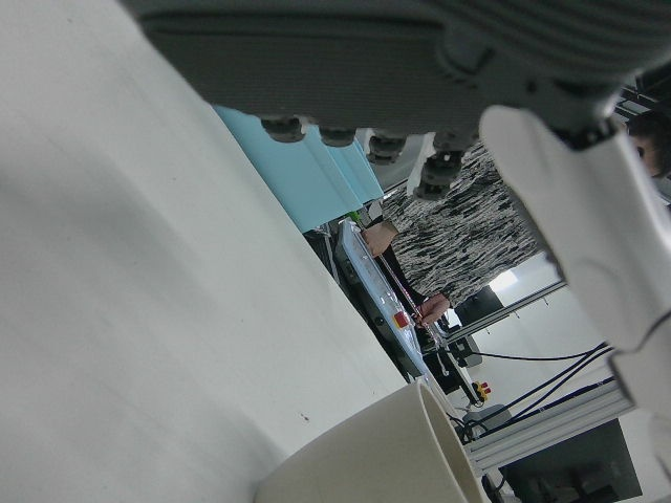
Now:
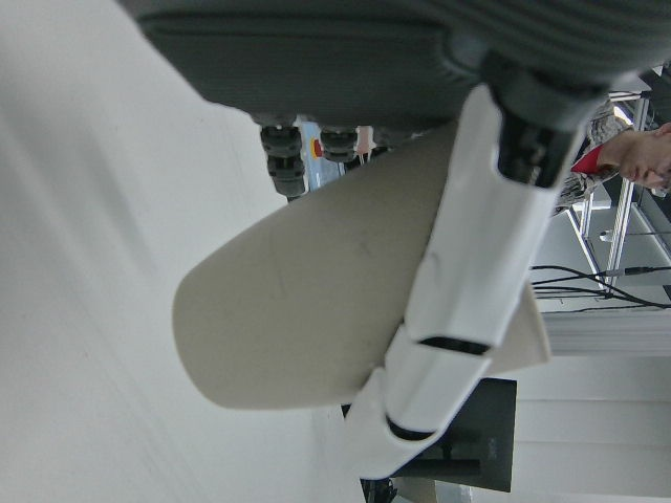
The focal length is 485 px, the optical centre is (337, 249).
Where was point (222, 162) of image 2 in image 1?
[384, 397]
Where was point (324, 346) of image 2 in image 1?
out of view
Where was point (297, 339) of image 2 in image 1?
out of view
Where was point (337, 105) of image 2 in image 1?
on the gripper
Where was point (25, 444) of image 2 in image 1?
out of view
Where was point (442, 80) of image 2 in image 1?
on the gripper
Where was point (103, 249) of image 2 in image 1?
out of view
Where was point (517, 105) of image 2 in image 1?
on the gripper
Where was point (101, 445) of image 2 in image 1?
out of view
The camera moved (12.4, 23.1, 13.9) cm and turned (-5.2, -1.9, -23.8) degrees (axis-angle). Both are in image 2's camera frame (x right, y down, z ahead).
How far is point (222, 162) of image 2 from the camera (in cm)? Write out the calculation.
Same point in image 1: (384, 397)
Lens distortion: small
Without the rotation = (384, 397) rotated by (5.2, 1.9, 23.8) degrees = (345, 361)
Shift in y = 361 − 162 = 199 px
Pixels from centre = 361 − 249 = 112 px
Depth = (focal length × move down − pixels from centre × move ahead) / shift = (485 × 23.1 − 112 × 13.9) / 199 = (11203.5 − 1556.8) / 199 = 9646.7 / 199 = 48.5 cm
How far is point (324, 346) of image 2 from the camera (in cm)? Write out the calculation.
Same point in image 1: out of view, so can't triangulate
Estimated depth ≈ 14.1 cm
